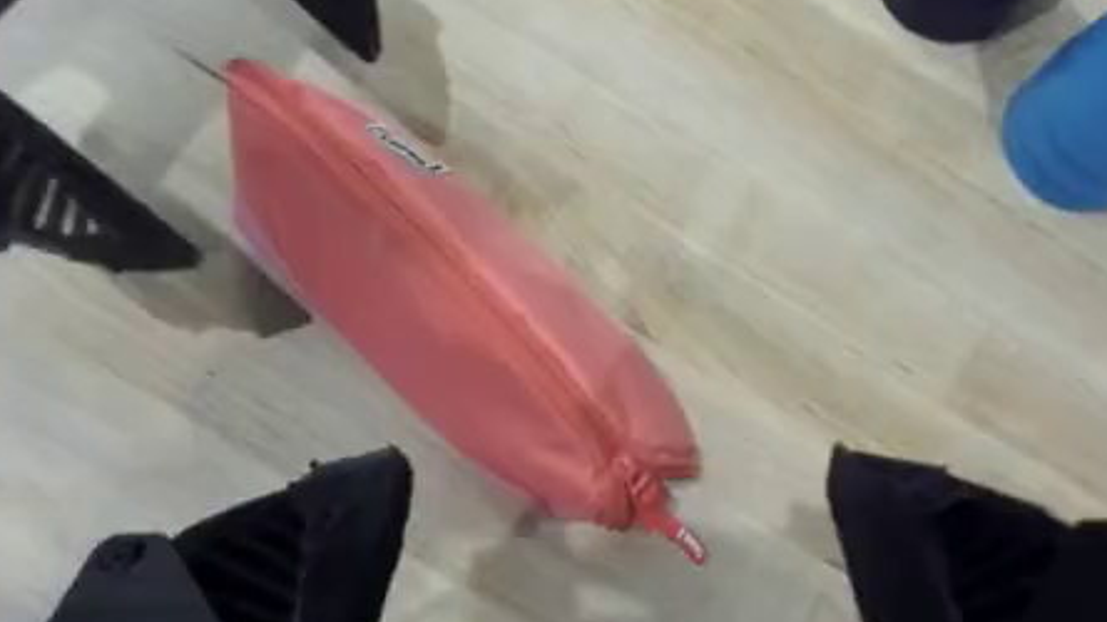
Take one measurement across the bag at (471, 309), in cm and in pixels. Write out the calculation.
Real size ~ 7.6 cm
Edges: (396, 387), (534, 244)
Size in the image = sqrt((534 - 396)**2 + (387 - 244)**2) = 199 px
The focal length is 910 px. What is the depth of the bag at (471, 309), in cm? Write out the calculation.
Depth = focal length * real size / size in the image = 910 * 7.6 / 199 = 34.8 cm
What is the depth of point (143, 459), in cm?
39.0
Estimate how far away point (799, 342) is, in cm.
41.9
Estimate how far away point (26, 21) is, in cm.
40.6
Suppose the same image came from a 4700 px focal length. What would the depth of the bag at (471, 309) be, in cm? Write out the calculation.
Depth = focal length * real size / size in the image = 4700 * 7.6 / 199 = 179.5 cm
